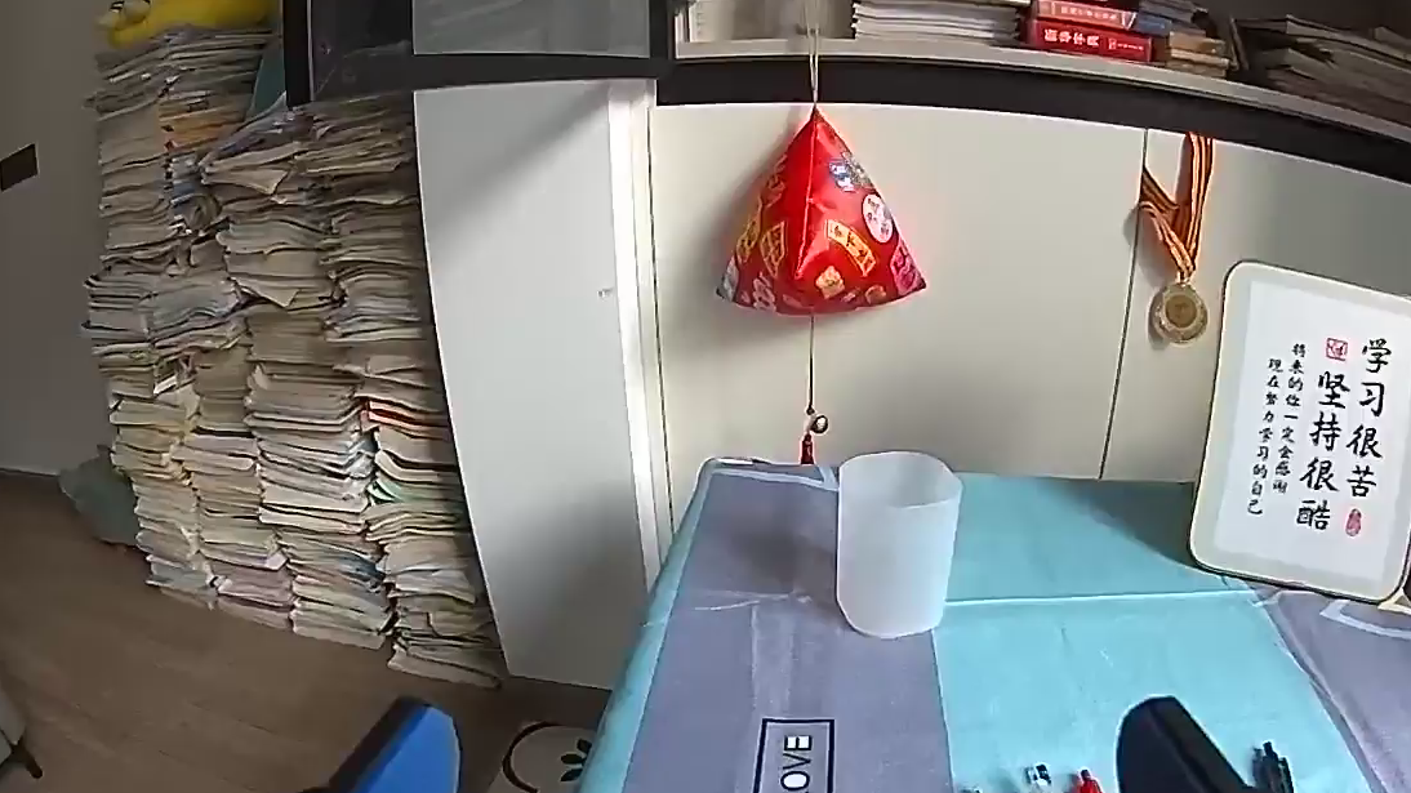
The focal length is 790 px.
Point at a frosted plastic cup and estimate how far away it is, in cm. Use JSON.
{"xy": [911, 582], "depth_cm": 47.0}
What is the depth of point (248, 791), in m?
0.890
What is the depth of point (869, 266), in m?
0.708
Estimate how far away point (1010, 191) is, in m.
0.755
